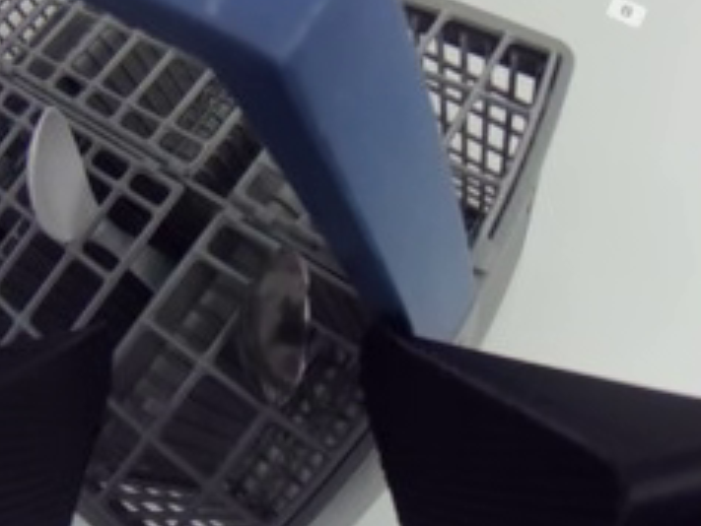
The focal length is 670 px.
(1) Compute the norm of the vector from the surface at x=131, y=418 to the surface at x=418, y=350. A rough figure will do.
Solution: ~7 centimeters
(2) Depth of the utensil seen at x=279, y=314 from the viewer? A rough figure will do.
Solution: ~14 centimeters
